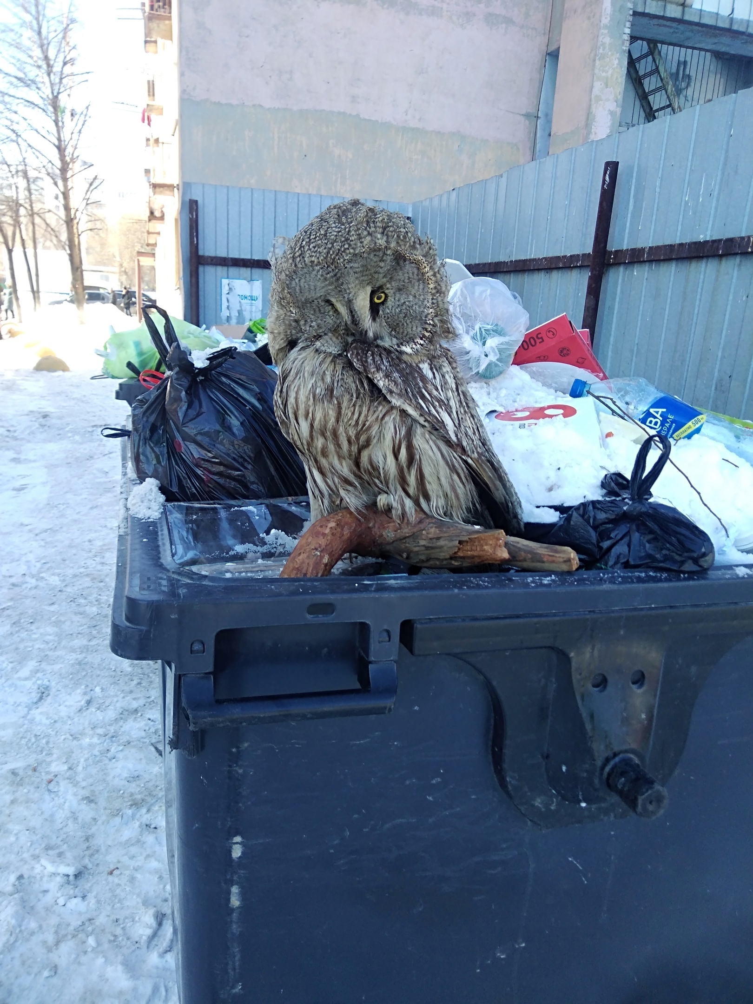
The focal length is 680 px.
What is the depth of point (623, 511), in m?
1.34
